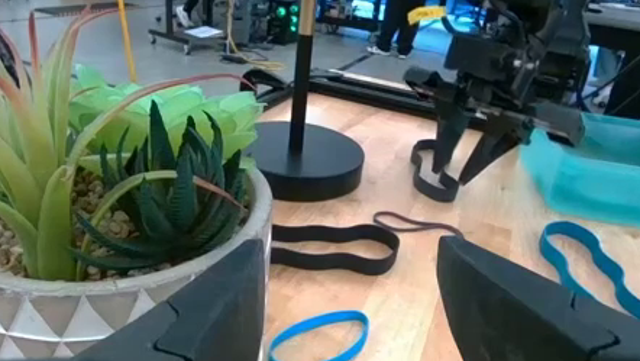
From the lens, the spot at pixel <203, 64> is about three thousand nine hundred forty-nine millimetres away.
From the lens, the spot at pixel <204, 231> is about one hundred seventy-nine millimetres away.
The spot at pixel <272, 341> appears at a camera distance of two hundred ninety-one millimetres.
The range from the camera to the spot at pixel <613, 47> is one thousand seventy-three millimetres.
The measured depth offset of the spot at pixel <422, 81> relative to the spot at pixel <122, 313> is three hundred forty millimetres.
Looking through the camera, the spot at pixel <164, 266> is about one hundred seventy-nine millimetres away.
